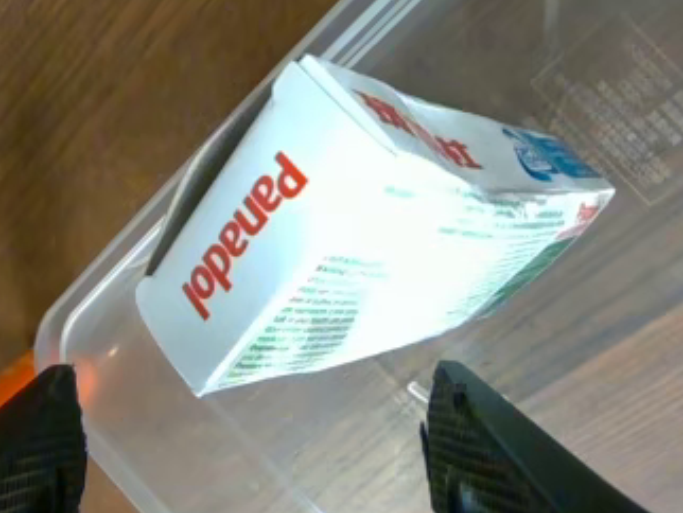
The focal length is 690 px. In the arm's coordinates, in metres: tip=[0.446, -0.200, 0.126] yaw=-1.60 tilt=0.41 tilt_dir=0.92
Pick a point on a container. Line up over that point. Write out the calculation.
Container: pixel (571, 9)
Going straight down, the gripper lands at: (282, 356)
Error right in the image ≈ 0.045 m
Error up in the image ≈ 0.052 m
Image right, in the arm's axes = (cos(yaw), sin(yaw)) = (cos(-1.60), sin(-1.60)) = (-0.029, -1.000)
Image up, in the arm's axes = (-sin(yaw), cos(yaw)) = (1.000, -0.029)
Move = error right × image right + error up × image up = 0.045 × (-0.029, -1.000) + 0.052 × (1.000, -0.029) = (0.051, -0.047) m
Goal = tip + move = (0.446, -0.200) + (0.051, -0.047) = (0.497, -0.247) m
Distance to move = √(0.051² + (-0.047)²) = 0.069 m
Lined up to begin with (within 0.02 m)? 0.069 ≥ 0.02, so no
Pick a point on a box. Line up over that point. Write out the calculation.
Box: pixel (374, 208)
Going straight down, the gripper lands at: (282, 356)
Error right in the image ≈ 0.013 m
Error up in the image ≈ 0.025 m
Image right, in the arm's axes = (cos(yaw), sin(yaw)) = (cos(-1.60), sin(-1.60)) = (-0.029, -1.000)
Image up, in the arm's axes = (-sin(yaw), cos(yaw)) = (1.000, -0.029)
Move = error right × image right + error up × image up = 0.013 × (-0.029, -1.000) + 0.025 × (1.000, -0.029) = (0.025, -0.014) m
Goal = tip + move = (0.446, -0.200) + (0.025, -0.014) = (0.471, -0.214) m
Distance to move = √(0.025² + (-0.014)²) = 0.029 m
Lined up to begin with (within 0.02 m)? 0.029 ≥ 0.02, so no
